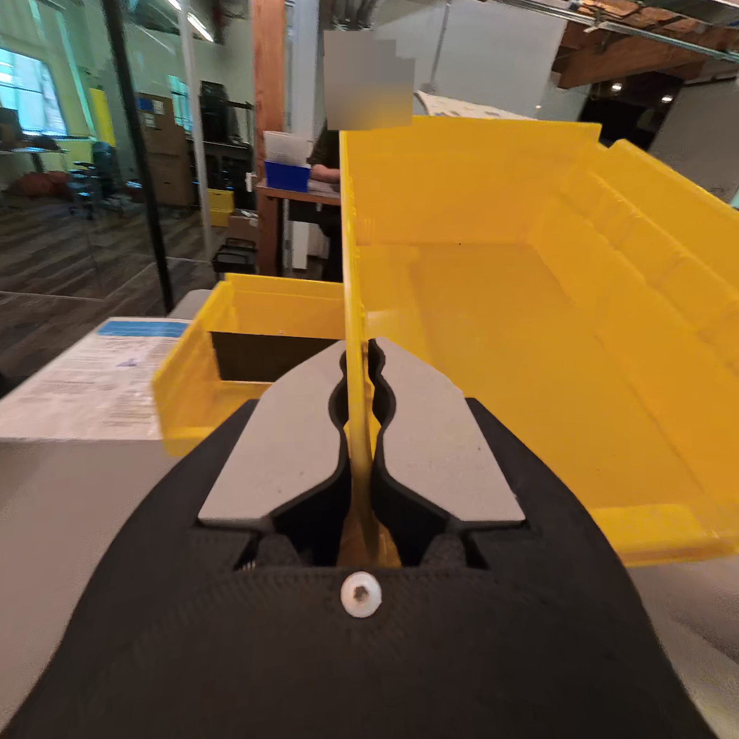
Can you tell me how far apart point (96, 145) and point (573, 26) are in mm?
7254

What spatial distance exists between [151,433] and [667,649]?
49.8 centimetres

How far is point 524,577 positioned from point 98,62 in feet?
21.98

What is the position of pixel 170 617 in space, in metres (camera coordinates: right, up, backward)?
(-0.029, -0.035, -0.046)

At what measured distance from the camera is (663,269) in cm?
20.8

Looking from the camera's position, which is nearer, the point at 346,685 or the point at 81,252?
the point at 346,685

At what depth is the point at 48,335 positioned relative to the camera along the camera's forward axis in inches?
89.72

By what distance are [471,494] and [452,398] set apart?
0.03 m

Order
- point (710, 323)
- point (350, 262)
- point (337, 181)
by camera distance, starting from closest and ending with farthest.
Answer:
point (350, 262) → point (710, 323) → point (337, 181)

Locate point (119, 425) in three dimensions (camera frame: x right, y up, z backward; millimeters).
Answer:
(-275, -61, -352)

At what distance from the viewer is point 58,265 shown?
3.26 m

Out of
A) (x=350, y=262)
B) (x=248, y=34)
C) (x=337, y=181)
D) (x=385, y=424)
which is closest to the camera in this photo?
(x=385, y=424)

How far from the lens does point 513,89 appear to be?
3.91m

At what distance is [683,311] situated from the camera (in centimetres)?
19.6

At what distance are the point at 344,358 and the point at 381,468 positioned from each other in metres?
0.05

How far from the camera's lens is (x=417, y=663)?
43 mm

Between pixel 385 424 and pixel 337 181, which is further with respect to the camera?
pixel 337 181

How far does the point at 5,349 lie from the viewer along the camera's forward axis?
6.813 feet

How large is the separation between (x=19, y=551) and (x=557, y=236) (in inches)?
19.96

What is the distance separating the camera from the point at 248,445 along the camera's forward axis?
7.8 cm

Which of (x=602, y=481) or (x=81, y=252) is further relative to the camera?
(x=81, y=252)

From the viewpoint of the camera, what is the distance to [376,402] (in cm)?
10.3

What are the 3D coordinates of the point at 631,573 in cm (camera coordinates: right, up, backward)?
(23.7, -18.5, -30.1)
